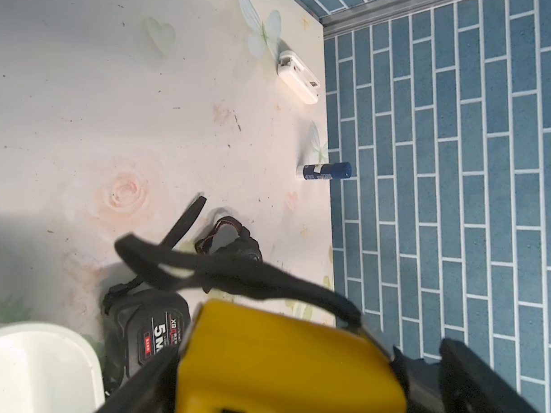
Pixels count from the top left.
L/R of the black strap located at (186, 220) w.r.t. gripper: left
fingertip approach offset of the black strap located at (186, 220): 0.21 m
